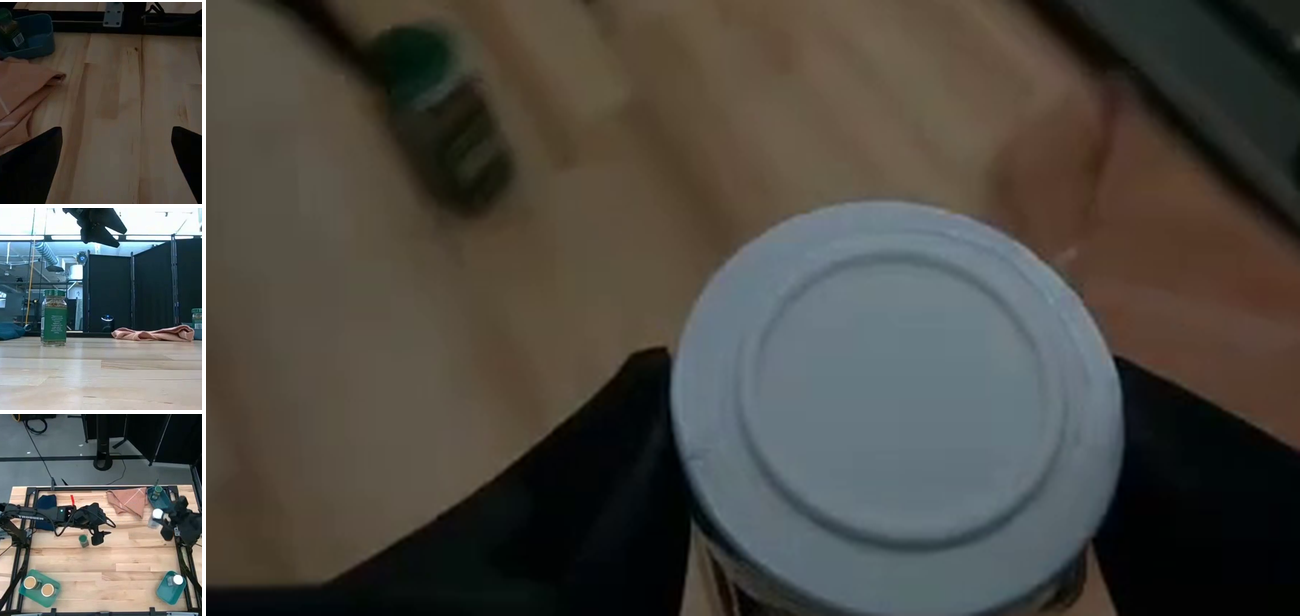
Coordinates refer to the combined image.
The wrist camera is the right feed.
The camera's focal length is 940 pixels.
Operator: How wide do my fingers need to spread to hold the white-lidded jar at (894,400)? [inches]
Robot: Just about 1.8in.
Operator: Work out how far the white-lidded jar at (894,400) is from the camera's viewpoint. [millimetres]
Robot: Roughly 93mm.
